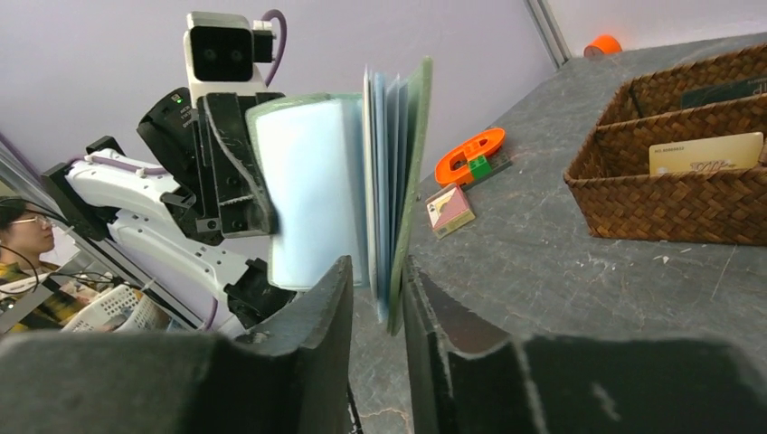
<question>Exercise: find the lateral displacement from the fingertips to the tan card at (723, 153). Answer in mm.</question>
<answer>312 mm right</answer>
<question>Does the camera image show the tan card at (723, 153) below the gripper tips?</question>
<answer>no</answer>
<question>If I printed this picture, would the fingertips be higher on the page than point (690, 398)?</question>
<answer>yes</answer>
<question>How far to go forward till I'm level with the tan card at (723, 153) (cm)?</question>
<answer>18.7 cm</answer>
